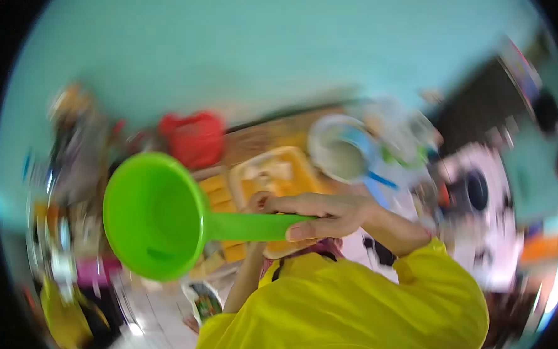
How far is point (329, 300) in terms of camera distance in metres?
0.201

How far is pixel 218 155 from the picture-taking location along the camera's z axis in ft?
2.283

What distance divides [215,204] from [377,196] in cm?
54.8

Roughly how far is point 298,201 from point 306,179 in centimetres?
42.6

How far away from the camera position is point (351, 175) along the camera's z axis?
1.938ft

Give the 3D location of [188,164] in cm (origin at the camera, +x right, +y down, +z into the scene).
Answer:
(-31.9, -3.6, 62.8)

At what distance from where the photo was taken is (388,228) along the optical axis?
0.246 meters

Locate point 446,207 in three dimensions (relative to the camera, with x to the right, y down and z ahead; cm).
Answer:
(141.2, 28.2, 115.0)

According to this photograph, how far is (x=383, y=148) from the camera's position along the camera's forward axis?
26.25 inches

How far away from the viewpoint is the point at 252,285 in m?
0.382

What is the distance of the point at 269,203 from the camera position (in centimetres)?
20.6

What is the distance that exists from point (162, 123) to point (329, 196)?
22.57 inches

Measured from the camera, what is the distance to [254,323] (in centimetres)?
20.3

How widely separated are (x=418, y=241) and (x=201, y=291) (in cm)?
89.8

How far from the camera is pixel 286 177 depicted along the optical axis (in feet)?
2.047

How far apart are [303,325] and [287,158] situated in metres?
0.513

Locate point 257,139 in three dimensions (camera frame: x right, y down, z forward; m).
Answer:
(-0.085, -0.137, 0.755)
